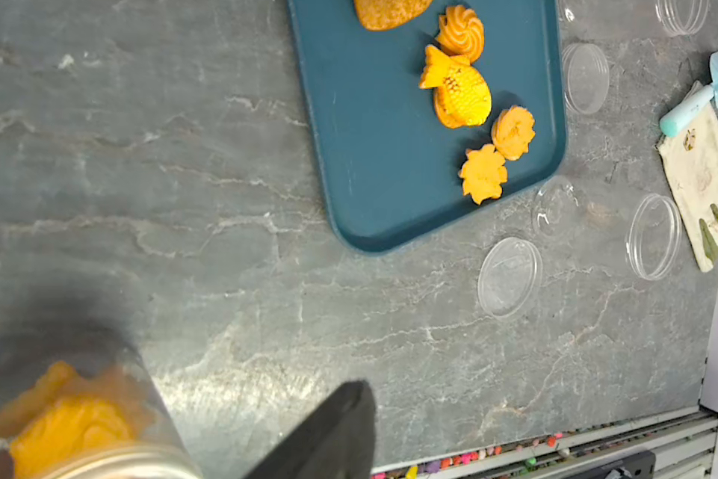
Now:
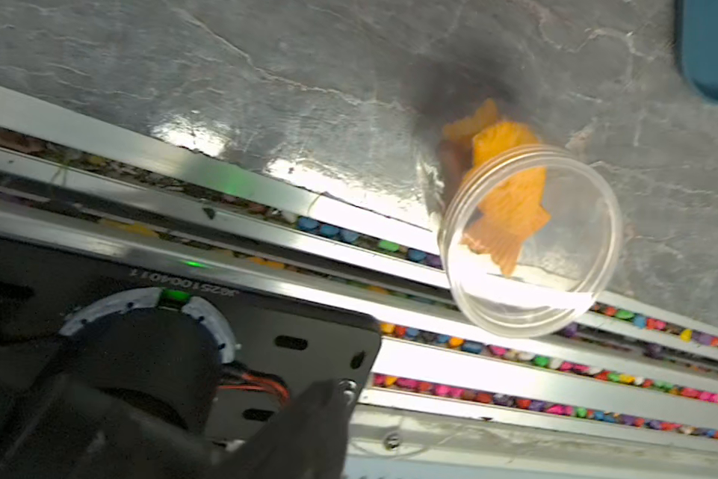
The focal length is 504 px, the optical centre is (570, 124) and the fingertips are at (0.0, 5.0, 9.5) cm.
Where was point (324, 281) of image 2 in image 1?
out of view
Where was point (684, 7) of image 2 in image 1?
[321, 173]
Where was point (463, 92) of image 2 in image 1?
[27, 351]
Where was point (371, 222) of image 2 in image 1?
out of view
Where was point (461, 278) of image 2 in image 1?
out of view
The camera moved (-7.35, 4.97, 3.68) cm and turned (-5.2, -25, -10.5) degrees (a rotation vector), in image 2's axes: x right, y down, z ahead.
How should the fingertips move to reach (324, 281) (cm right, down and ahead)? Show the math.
In image 1: out of view, so can't triangulate
Depth ≈ 26.9 cm
Right of the camera ≈ -13.2 cm
Down from the camera ≈ 7.9 cm
From the fingertips = (right, down, depth) - fingertips = (-13.2, 7.9, 26.9) - (0.0, 5.0, 9.5) = (-13.2, 2.9, 17.4) cm
Is that point where the fingertips would close? no
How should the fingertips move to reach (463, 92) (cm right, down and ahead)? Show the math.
In image 1: (27, 351)
Lens distortion: small
Without the rotation = (27, 351) rotated by (5.2, 25, 10.5) degrees = (354, 189)
Parallax in x = 354 - 463 = -109 px
Pixels from centre = 354 - 570 = -216 px
Depth = (focal length × move right - pixels from centre × move ahead) / parallax = (504 × (-7.35) - (-216) × 3.68) / (-109) = (-3704.4 - (-794.88)) / (-109) = -2909.52 / (-109) = 26.7 cm
Right of the camera = (x - centre x) × depth / focal length = (463 - 570) × 26.7 / 504 = -5.7 cm
Down from the camera = (y - centre y) × depth / focal length = (92 - 124) × 26.7 / 504 = -1.7 cm
From the fingertips = (right, down, depth) - fingertips = (-5.7, -1.7, 26.7) - (0.0, 5.0, 9.5) = (-5.7, -6.7, 17.2) cm
Is that point where the fingertips would close? no
